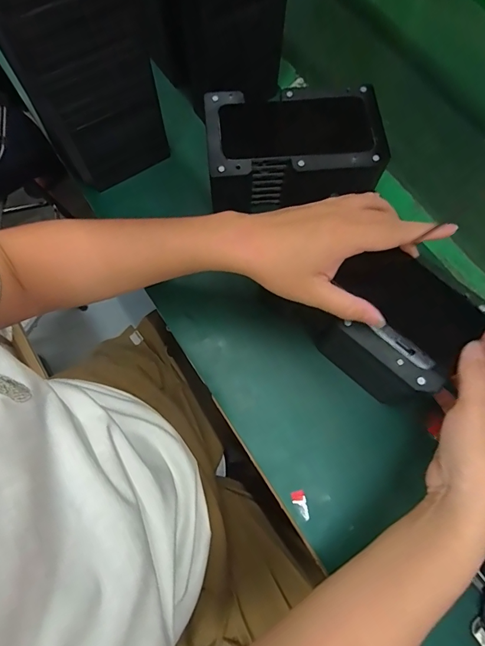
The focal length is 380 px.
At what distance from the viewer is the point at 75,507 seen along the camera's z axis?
0.26 meters

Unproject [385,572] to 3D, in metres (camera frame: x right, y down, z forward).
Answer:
(0.107, 0.186, 0.286)

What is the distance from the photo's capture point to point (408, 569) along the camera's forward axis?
27.6cm

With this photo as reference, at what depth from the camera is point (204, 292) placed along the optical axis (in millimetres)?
425

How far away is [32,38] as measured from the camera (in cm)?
30.4

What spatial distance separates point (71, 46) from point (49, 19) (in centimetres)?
2.9

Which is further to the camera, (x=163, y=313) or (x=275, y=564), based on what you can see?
(x=275, y=564)

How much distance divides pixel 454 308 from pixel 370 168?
22.9 cm

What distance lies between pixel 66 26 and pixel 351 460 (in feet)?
1.51

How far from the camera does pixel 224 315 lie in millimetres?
425

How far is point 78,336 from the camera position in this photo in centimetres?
129.0

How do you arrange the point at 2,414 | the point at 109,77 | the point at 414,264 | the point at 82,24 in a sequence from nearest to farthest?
the point at 2,414
the point at 82,24
the point at 109,77
the point at 414,264

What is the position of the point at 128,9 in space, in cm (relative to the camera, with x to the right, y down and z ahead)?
(-9.9, -27.2, 33.2)

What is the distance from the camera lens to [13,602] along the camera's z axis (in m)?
0.19

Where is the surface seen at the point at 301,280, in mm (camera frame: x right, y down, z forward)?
(49, -35, 314)

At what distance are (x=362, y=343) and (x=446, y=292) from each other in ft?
0.80

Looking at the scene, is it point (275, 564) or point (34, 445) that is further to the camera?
point (275, 564)

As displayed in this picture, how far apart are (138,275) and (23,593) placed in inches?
9.47

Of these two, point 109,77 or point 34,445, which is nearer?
point 34,445

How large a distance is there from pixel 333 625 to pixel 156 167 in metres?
0.51

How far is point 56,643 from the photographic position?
0.20 metres

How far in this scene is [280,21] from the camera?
42.9 centimetres

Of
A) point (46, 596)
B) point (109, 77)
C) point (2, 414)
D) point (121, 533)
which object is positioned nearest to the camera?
point (46, 596)
